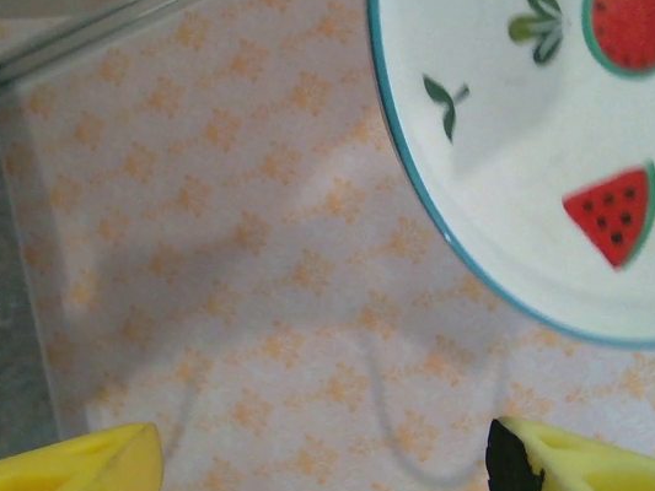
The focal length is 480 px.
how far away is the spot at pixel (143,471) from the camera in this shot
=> 8.4 centimeters
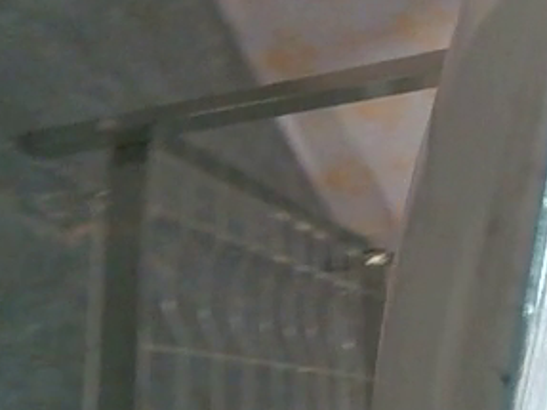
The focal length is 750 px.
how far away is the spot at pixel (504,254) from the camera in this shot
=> 6.0 centimeters
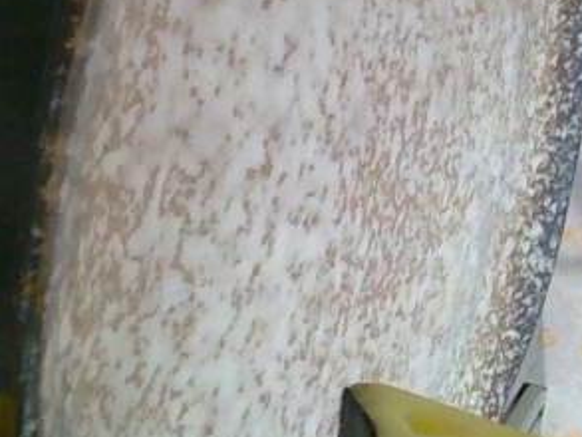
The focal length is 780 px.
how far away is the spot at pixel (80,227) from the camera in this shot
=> 8.2 centimeters
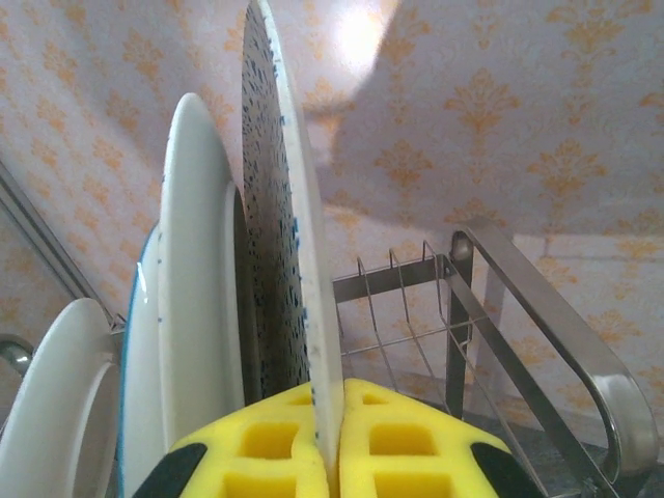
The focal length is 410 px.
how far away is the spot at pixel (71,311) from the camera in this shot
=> 21.7 centimeters
